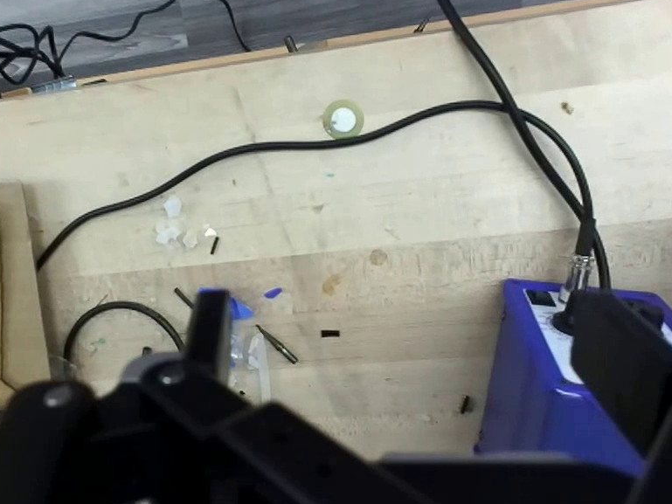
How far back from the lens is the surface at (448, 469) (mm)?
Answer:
97 millimetres
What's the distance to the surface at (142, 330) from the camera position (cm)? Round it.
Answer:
50 centimetres
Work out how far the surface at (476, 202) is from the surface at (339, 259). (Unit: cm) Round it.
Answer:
10 centimetres
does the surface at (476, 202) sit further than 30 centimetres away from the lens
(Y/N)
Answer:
Y
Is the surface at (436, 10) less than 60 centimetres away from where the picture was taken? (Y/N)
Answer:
N
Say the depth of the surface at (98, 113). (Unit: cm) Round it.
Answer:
44 centimetres
